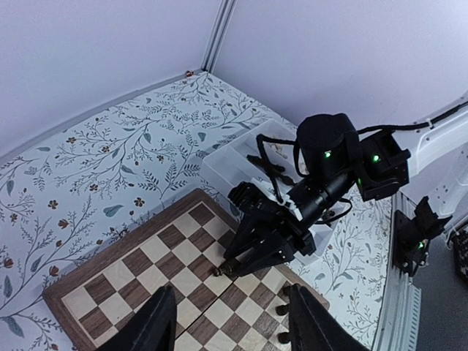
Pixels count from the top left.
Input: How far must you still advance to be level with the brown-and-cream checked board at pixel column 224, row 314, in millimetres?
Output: about 113 millimetres
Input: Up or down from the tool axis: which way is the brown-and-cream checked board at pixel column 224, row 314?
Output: down
